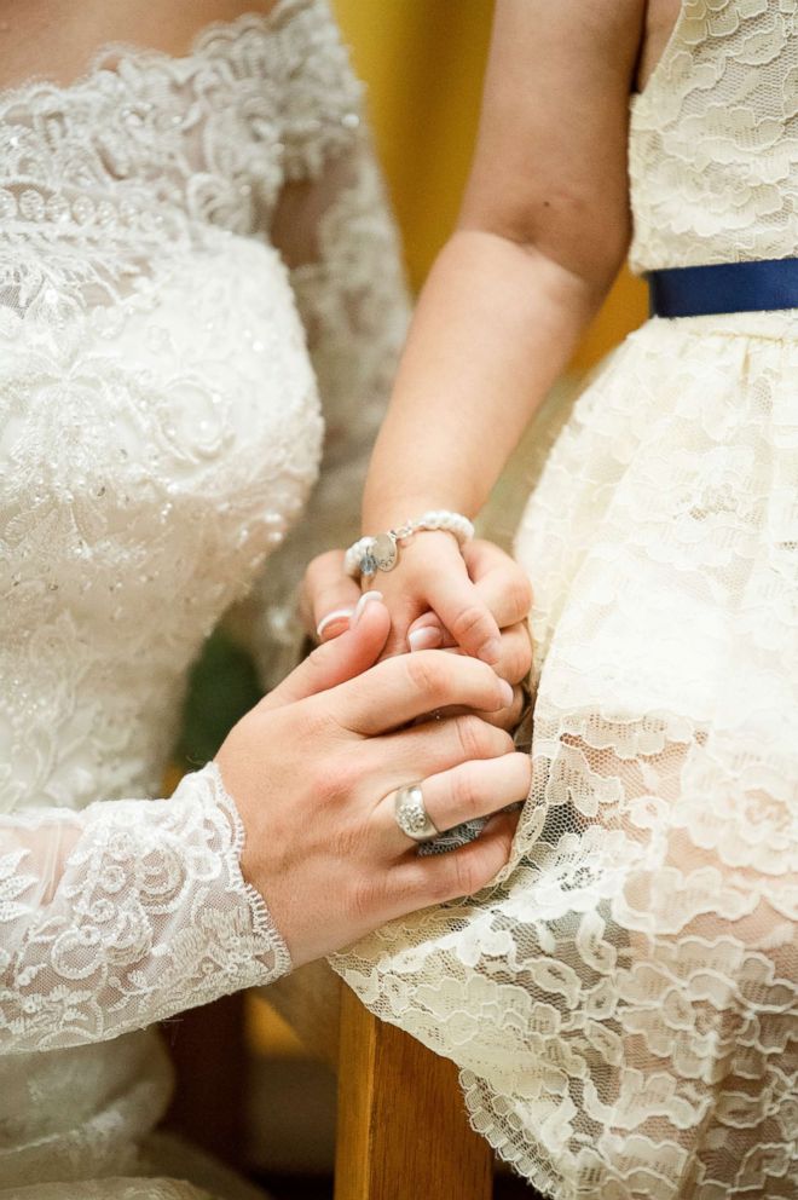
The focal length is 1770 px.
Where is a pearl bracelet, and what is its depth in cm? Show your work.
Position in the image: (391, 540)
Endpoints: (343, 565), (467, 517)
Span in pixels = √((467 - 343)² + (565 - 517)²) = 133 px
True span ≈ 5.2 cm
Distance = focal length × true span / span in pixels = 1770 × 5.2 / 133 = 69.2 cm
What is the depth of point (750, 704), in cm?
58.8
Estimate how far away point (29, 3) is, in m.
0.720
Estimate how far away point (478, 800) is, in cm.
61.8
